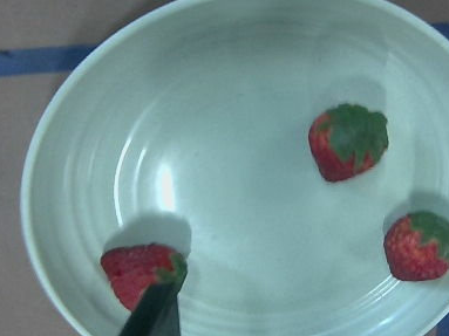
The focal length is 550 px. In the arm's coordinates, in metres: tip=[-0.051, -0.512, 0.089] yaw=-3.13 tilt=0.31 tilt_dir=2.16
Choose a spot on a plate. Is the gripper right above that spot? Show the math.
Plate: at (169, 139)
Spot straight below the gripper: (296, 165)
Offset right in the image ≈ -0.052 m
Offset up in the image ≈ 0.019 m
Image right, in the arm's axes = (cos(yaw), sin(yaw)) = (cos(-3.13), sin(-3.13)) = (-1.000, -0.012)
Image up, in the arm's axes = (-sin(yaw), cos(yaw)) = (0.012, -1.000)
Move = offset right × image right + offset up × image up = -0.052 × (-1.000, -0.012) + 0.019 × (0.012, -1.000) = (0.052, -0.018) m
New position = tip + move = (-0.051, -0.512) + (0.052, -0.018) = (0.001, -0.530) m
Length of the move = √(0.052² + (-0.018)²) = 0.055 m
Lined up (within 0.02 m)? 0.055 ≥ 0.02, so no
